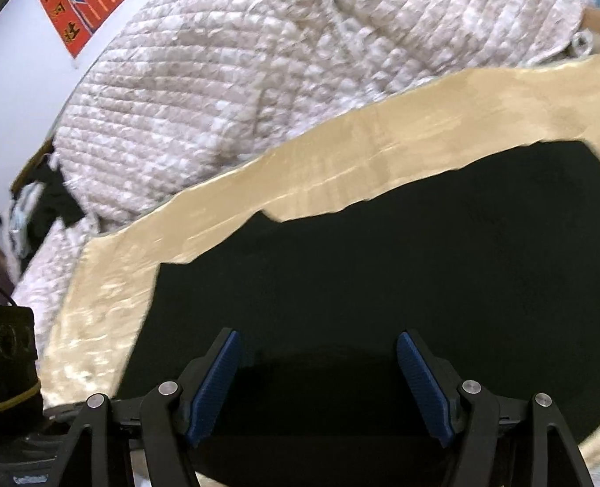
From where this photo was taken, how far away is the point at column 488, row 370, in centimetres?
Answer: Roughly 8.6 cm.
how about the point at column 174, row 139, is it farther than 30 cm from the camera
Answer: yes
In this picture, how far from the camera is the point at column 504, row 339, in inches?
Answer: It's 3.5 in away.
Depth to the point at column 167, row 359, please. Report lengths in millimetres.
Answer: Close to 170 mm.
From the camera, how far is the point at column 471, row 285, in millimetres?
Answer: The camera is 116 mm from the point at column 471, row 285.
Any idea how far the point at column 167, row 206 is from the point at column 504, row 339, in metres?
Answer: That's roughly 0.579 m.
